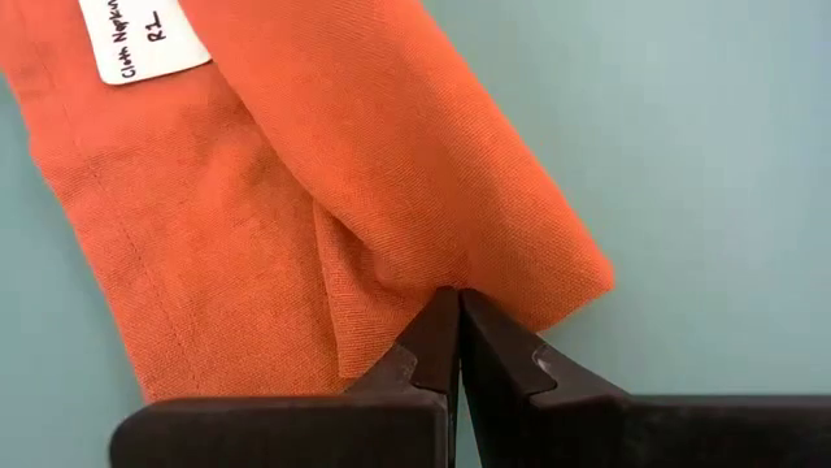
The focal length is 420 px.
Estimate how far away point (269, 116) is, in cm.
11.9
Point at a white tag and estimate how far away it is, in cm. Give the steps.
Pixel: (148, 46)
Edge pixels: (93, 44), (187, 21)
Span in pixels = sqrt((187 - 93)^2 + (44 - 21)^2) = 97 px
Physical span: about 2.9 cm
Depth = focal length * physical span / span in pixels = 420 * 2.9 / 97 = 12.6 cm
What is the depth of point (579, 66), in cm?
15.3
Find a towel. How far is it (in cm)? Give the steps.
Pixel: (295, 182)
Edge pixels: (60, 201), (551, 181)
Span in pixels = sqrt((551 - 60)^2 + (201 - 181)^2) = 491 px
Physical span: about 13.4 cm
Depth = focal length * physical span / span in pixels = 420 * 13.4 / 491 = 11.5 cm
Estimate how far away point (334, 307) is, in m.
0.111
